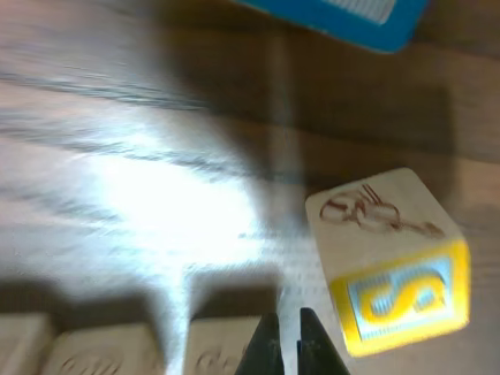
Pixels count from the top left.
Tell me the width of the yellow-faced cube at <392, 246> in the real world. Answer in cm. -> around 3.0 cm
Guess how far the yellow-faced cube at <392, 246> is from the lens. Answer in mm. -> around 80 mm
